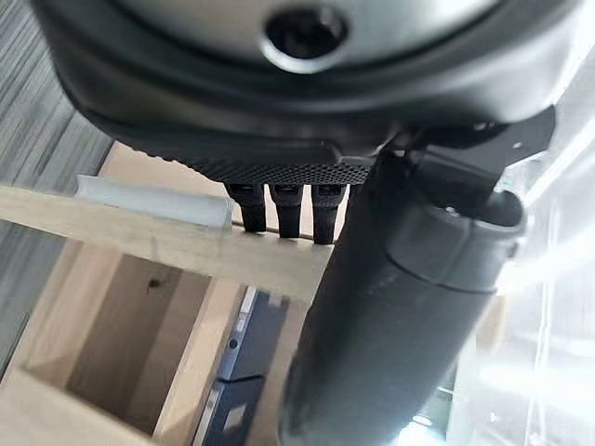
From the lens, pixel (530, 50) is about 0.044 m away.
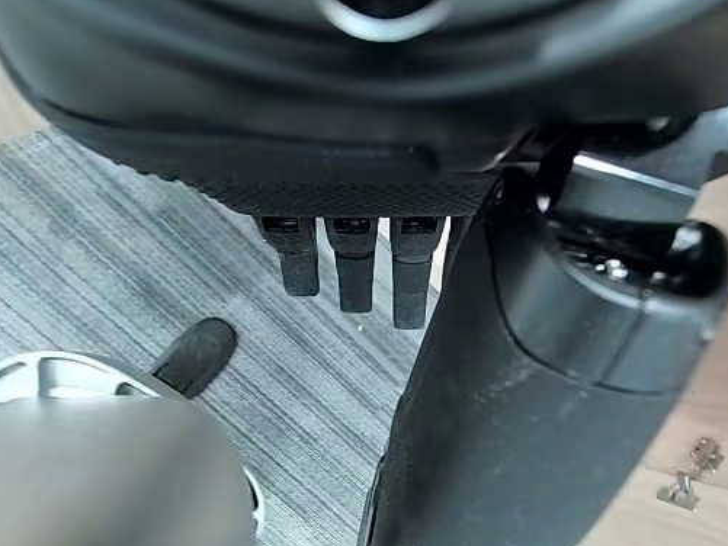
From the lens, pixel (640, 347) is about 0.050 m away.
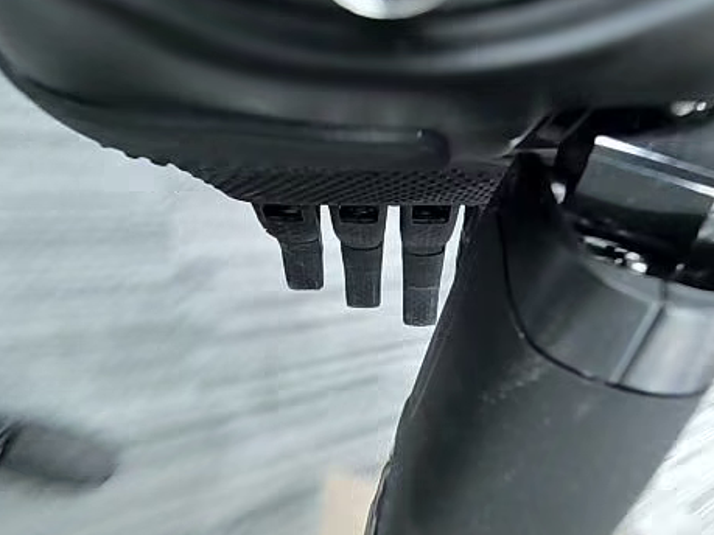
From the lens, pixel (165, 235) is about 0.613 m away.
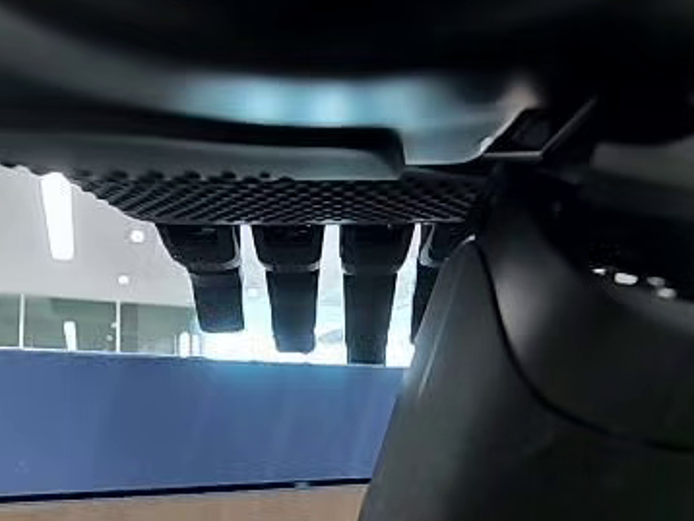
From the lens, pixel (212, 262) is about 0.133 m away.
